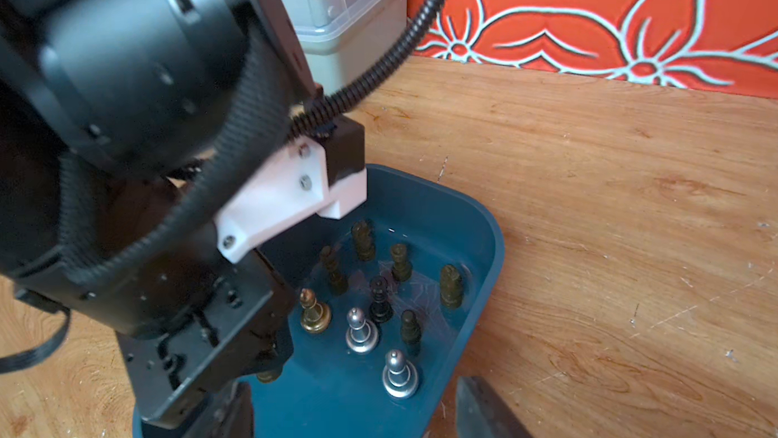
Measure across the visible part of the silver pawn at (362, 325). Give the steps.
True size: about 3.4 cm
Edges: (362, 309), (362, 353)
Apparent size = 353 - 309 = 44 px
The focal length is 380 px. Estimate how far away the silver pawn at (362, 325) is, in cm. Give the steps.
Depth = focal length * true size / apparent size = 380 * 3.4 / 44 = 29.4 cm
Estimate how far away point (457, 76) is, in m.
0.54
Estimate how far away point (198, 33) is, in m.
0.09
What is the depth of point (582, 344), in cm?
26.2
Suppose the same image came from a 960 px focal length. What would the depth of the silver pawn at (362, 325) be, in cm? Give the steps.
Depth = focal length * true size / apparent size = 960 * 3.4 / 44 = 74.2 cm
